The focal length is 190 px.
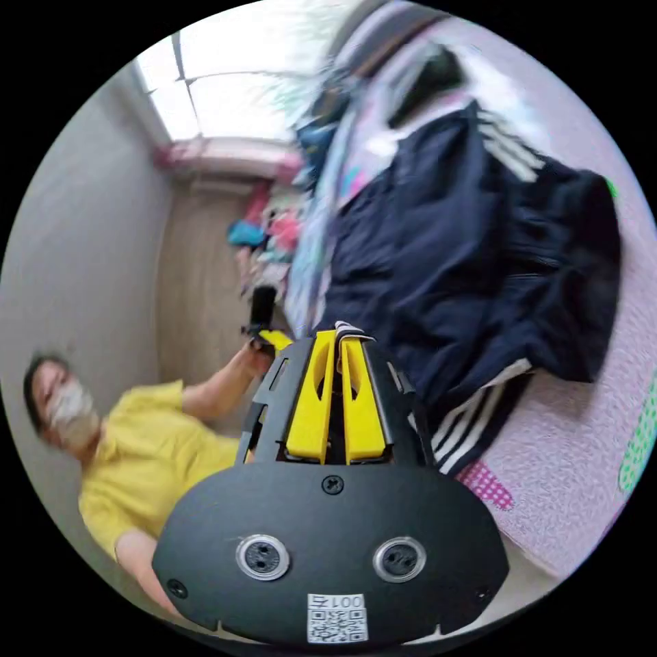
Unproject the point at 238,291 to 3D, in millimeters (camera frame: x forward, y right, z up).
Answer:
(2912, -1538, 698)

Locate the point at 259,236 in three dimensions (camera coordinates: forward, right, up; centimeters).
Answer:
(235.9, -100.1, 134.5)

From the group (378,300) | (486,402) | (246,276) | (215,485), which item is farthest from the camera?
(246,276)

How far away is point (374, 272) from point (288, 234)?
1459mm

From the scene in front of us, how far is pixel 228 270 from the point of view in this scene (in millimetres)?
2787

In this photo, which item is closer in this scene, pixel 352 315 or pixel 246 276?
pixel 352 315

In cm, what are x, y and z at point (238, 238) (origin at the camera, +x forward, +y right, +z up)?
(234.5, -132.1, 134.7)

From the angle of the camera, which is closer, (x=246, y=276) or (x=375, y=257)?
(x=375, y=257)

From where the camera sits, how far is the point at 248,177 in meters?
2.26

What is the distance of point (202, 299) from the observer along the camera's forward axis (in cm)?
279.1

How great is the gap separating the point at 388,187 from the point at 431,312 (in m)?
0.37

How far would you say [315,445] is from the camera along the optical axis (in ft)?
0.20

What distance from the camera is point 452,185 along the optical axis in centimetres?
22.0

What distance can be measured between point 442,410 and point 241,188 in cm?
358.3

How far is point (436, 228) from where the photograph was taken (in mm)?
264

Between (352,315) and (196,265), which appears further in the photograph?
(196,265)

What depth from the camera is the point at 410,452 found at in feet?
0.18

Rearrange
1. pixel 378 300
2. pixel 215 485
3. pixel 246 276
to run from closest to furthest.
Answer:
pixel 215 485 < pixel 378 300 < pixel 246 276

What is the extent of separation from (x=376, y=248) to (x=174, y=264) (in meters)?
3.58

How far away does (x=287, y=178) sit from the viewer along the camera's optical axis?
6.717 ft

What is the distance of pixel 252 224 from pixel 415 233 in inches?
108.23

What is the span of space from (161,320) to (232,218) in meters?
2.16

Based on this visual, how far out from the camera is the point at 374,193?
47.3 centimetres
